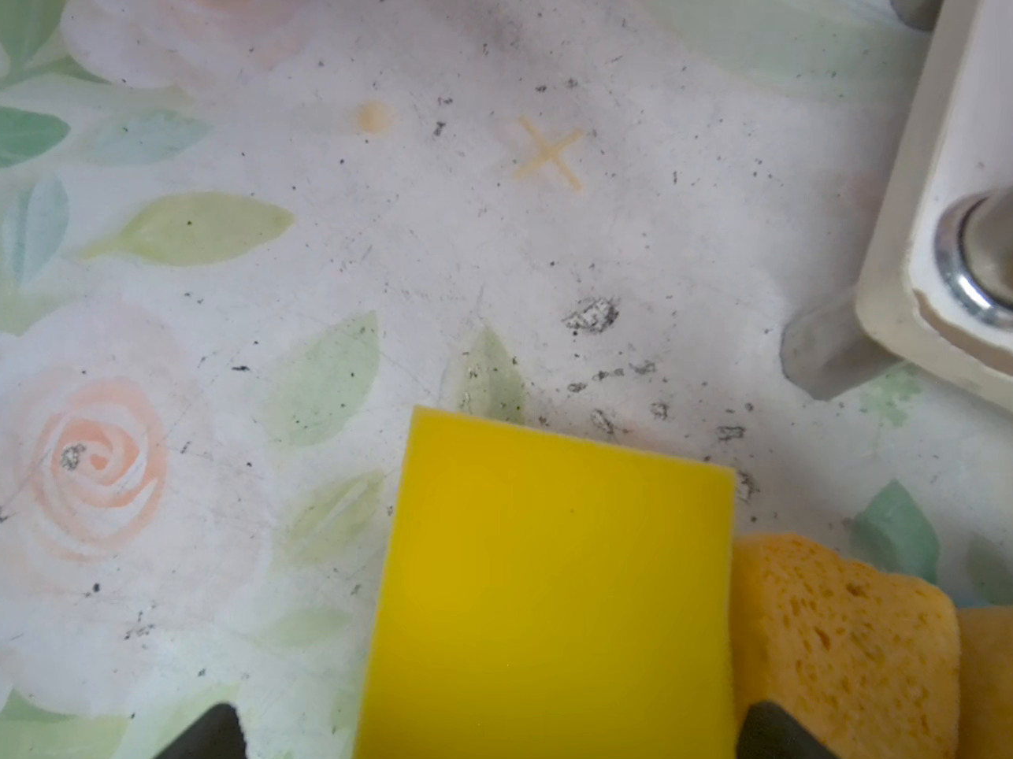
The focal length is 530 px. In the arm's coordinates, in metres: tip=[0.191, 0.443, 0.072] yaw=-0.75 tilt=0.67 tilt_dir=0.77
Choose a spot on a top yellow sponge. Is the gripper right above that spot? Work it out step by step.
Top yellow sponge: pixel (546, 735)
Where the gripper would land: (485, 720)
Gap right in the image ≈ 0.012 m
Gap up in the image ≈ -0.003 m
Image right, in the arm's axes = (cos(yaw), sin(yaw)) = (cos(-0.75), sin(-0.75)) = (0.732, -0.682)
Image up, in the arm's axes = (-sin(yaw), cos(yaw)) = (0.682, 0.732)
Move = gap right × image right + gap up × image up = 0.012 × (0.732, -0.682) + (-0.003) × (0.682, 0.732) = (0.007, -0.010) m
Goal = tip + move = (0.191, 0.443) + (0.007, -0.010) = (0.198, 0.433) m
Distance to move = √(0.007² + (-0.010)²) = 0.012 m
Lined up (within 0.02 m)? 0.012 < 0.02, so yes
